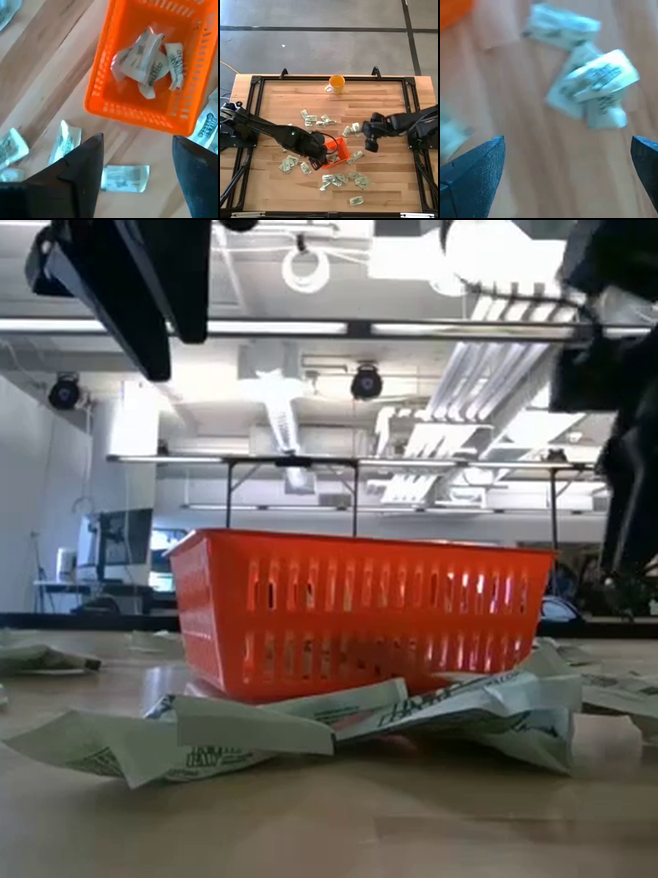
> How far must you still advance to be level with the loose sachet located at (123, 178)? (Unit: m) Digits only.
0.110
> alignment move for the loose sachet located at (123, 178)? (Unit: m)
left: 0.010, down: 0.112
